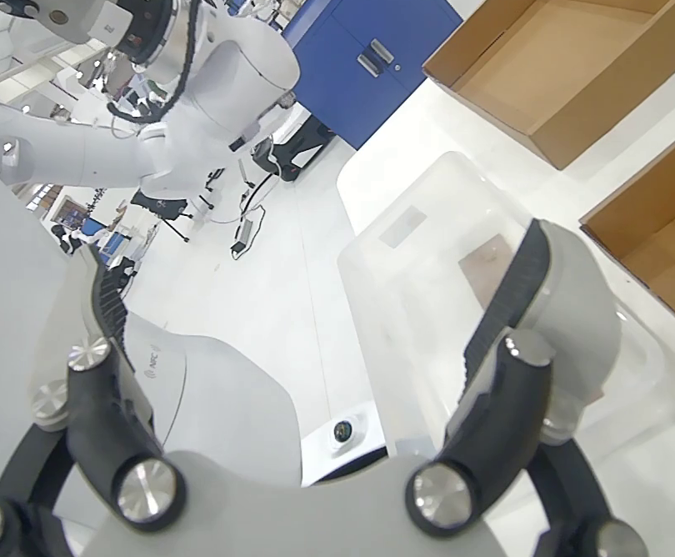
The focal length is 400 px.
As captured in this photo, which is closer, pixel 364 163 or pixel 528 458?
pixel 528 458

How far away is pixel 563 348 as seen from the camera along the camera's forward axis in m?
0.09

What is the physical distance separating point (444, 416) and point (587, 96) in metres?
0.35

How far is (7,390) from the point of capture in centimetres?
27.7

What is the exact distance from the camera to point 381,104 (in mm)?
1557

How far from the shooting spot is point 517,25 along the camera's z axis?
2.014 ft

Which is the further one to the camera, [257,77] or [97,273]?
[257,77]

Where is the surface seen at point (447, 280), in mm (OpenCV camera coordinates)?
(133, 0, 495)

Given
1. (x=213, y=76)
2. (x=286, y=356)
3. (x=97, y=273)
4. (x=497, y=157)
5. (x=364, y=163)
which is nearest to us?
(x=97, y=273)

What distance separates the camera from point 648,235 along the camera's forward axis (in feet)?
1.16

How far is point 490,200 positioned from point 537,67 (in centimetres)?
22.0

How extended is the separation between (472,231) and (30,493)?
0.50m

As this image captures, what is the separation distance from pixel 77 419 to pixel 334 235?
6.584ft

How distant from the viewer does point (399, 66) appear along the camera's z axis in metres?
1.48

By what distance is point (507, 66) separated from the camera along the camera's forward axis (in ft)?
1.93

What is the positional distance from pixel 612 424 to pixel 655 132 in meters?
0.28

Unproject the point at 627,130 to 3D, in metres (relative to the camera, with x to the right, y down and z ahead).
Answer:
(0.298, -0.150, 0.416)

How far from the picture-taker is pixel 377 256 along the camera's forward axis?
53.1 centimetres

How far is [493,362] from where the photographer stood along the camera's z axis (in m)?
0.08

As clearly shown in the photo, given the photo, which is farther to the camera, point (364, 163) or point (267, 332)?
point (267, 332)

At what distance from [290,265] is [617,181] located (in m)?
1.87

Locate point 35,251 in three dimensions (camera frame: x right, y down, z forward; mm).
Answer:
(-266, -21, 321)

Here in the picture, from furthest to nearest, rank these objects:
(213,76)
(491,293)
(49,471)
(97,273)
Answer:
(491,293), (213,76), (97,273), (49,471)
